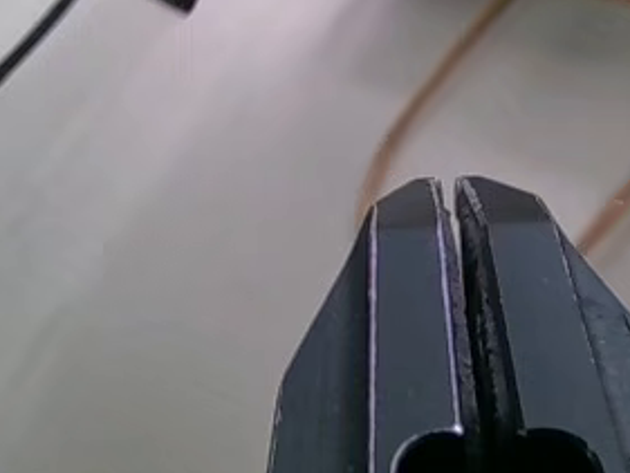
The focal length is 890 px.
1. Estimate how far the spot at (x=485, y=353) lies from the spot at (x=93, y=137) in the physical scene. Answer in a sentence.
The spot at (x=93, y=137) and the spot at (x=485, y=353) are 0.287 m apart.
2. What distance separates the spot at (x=211, y=243) from the camera? Answer in a sentence.
The range from the camera to the spot at (x=211, y=243) is 0.267 m.
3. The spot at (x=485, y=353) vs the spot at (x=301, y=48), which is nearer the lens? Answer in a sentence.
Out of the spot at (x=485, y=353) and the spot at (x=301, y=48), closest to the camera is the spot at (x=485, y=353).
4. Which is nearer to us in this shot, the spot at (x=512, y=279) or the spot at (x=72, y=433)? Answer in a sentence.
Of the two, the spot at (x=512, y=279) and the spot at (x=72, y=433), the one nearest the camera is the spot at (x=512, y=279).
5. Let me know the depth of the spot at (x=93, y=137). Answer in a sentence.
From where the picture was taken, the spot at (x=93, y=137) is about 0.336 m away.
6. Please tell me the depth of the spot at (x=442, y=117) as seen from the camera. Answer in a sentence.
In camera coordinates, the spot at (x=442, y=117) has a depth of 0.236 m.
